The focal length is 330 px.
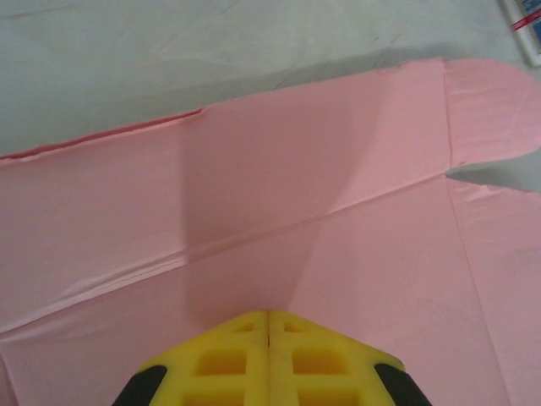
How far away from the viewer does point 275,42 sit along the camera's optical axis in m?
0.101

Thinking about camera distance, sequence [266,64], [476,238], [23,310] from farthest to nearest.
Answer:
[476,238], [266,64], [23,310]

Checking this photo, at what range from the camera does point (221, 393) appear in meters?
0.058

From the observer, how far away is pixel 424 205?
4.62 inches

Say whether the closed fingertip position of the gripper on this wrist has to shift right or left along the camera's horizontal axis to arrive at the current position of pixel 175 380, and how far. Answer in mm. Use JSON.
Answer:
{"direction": "left", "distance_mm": 17}

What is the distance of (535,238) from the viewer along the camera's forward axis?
0.430ft

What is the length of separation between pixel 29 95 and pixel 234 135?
5.2 centimetres

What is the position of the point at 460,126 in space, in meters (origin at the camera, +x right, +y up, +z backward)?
(0.071, 0.028, -0.120)

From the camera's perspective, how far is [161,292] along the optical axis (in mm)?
89

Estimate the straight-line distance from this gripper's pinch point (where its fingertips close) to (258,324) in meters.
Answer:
0.014

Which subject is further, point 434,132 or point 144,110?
point 434,132

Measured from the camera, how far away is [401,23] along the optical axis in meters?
0.115

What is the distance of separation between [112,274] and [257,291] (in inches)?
1.55

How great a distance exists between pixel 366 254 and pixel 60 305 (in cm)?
8.9

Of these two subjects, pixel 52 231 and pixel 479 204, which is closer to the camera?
pixel 52 231

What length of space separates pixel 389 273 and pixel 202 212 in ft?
0.214

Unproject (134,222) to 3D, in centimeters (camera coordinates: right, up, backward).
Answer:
(-3.4, -0.5, -8.7)

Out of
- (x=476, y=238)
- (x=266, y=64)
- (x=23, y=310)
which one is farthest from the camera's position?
(x=476, y=238)

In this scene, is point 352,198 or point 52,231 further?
point 352,198

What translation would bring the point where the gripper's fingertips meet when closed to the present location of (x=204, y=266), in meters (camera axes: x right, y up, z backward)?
(-0.018, 0.018, 0.000)

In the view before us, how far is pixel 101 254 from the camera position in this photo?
8.5 centimetres

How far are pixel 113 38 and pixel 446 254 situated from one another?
12.7cm

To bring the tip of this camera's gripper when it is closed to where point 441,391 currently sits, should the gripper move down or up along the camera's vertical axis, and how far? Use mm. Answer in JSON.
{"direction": "down", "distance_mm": 30}

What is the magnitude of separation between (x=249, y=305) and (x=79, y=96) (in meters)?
0.072

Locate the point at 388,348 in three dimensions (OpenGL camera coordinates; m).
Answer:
(0.041, -0.048, -0.109)

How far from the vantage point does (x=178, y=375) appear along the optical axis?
0.060 metres

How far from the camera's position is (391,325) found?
110 mm
